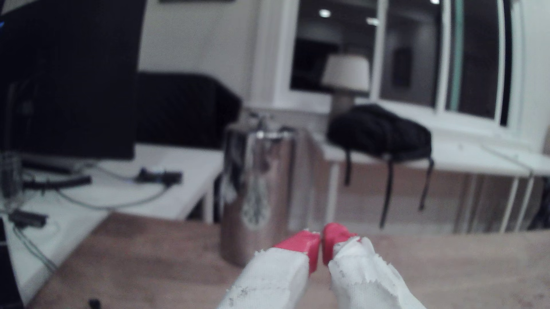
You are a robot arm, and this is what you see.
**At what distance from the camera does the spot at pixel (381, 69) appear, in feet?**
5.7 feet

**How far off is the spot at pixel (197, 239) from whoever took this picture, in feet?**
1.6 feet

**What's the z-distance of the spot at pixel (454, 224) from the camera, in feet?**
6.1 feet

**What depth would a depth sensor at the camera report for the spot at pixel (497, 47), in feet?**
5.5 feet

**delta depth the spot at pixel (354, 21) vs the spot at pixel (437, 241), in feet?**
3.7 feet

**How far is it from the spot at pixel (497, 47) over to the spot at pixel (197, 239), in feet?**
6.6 feet

